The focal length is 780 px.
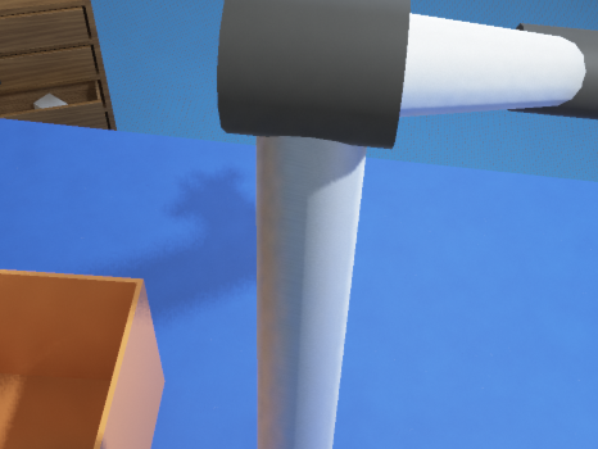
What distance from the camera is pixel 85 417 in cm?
99.5

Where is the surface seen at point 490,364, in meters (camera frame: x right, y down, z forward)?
(0.262, 0.192, 1.058)

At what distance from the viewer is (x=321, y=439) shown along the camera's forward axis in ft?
1.868

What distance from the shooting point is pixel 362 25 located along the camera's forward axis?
1.133 feet

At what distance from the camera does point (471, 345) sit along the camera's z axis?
1.078 m

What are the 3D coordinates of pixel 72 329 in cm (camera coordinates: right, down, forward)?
(-26.8, 12.4, 94.4)

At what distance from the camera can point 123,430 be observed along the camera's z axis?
827mm

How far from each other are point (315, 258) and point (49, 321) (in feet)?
1.941

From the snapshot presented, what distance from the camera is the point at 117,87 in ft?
9.245

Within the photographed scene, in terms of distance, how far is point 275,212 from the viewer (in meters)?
0.419

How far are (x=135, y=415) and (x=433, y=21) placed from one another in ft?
1.961

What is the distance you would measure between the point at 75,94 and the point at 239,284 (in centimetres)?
144.5

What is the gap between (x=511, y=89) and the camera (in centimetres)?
52.4

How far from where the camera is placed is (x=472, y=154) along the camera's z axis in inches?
103.79

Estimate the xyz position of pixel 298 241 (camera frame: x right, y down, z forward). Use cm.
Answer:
(0.0, 0.9, 42.5)

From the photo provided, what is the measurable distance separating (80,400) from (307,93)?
771 millimetres
